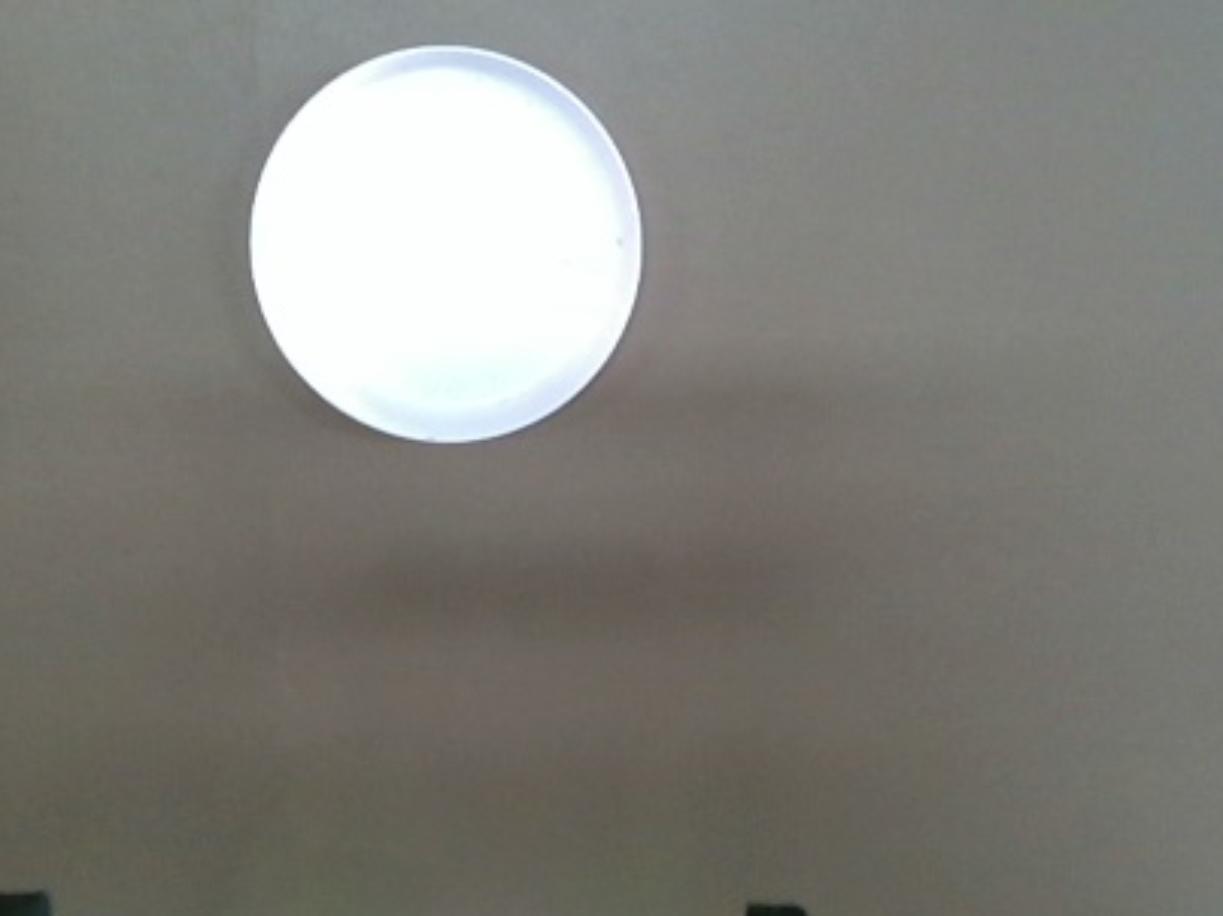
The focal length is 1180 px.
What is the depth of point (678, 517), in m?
0.614
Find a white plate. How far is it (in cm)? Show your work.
Location: (441, 216)
Edges: (446, 50), (446, 441)
Size in pixels = 441 - 50 = 391 px
Actual size ≈ 18.4 cm
Depth = focal length · actual size / size in pixels = 1180 · 18.4 / 391 = 55.5 cm
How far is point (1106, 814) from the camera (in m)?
0.666
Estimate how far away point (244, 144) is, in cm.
56.1
